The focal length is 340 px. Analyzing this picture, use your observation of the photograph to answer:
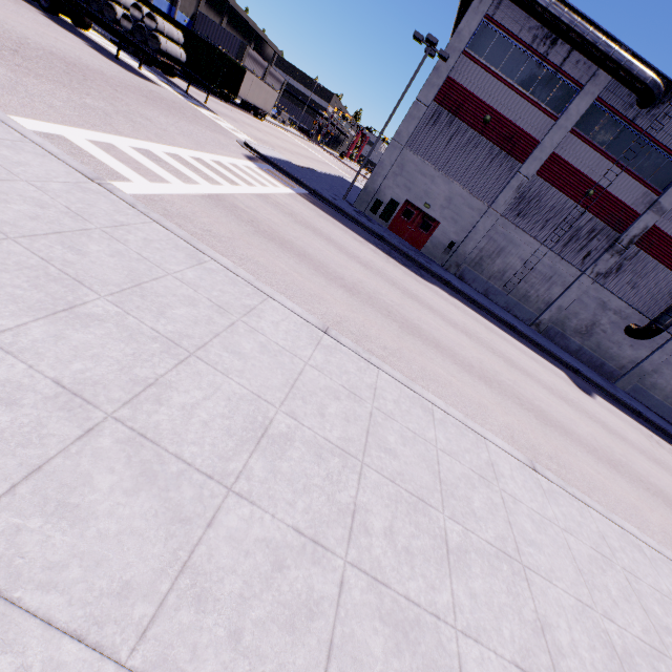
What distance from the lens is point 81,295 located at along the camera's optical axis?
12.7 ft

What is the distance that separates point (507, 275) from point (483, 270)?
5.68 ft

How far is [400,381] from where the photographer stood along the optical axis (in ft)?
21.4

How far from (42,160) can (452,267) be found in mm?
23386

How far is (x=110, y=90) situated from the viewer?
13250mm

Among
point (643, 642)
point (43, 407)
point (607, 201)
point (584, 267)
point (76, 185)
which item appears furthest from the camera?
point (584, 267)

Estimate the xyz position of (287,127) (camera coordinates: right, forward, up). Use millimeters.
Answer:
(-9277, 63844, 39603)

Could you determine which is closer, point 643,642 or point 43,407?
point 43,407

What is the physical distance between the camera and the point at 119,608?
81.7 inches

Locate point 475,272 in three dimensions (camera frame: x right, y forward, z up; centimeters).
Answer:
(1024, 2473, 468)

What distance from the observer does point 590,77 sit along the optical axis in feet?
63.5

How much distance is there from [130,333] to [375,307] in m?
7.28

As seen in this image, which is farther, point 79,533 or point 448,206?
point 448,206

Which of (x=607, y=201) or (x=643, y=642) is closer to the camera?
(x=643, y=642)

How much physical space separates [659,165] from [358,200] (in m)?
18.4

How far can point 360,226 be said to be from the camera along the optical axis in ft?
66.4

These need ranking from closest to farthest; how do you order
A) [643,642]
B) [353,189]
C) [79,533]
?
[79,533]
[643,642]
[353,189]

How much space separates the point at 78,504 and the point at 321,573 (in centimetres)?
197

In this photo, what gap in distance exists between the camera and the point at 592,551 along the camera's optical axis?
5527mm

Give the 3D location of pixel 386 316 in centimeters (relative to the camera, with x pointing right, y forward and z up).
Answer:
(152, 1003, 58)

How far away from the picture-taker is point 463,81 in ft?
67.6

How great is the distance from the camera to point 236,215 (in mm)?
9789

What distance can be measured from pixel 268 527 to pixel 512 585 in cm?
316
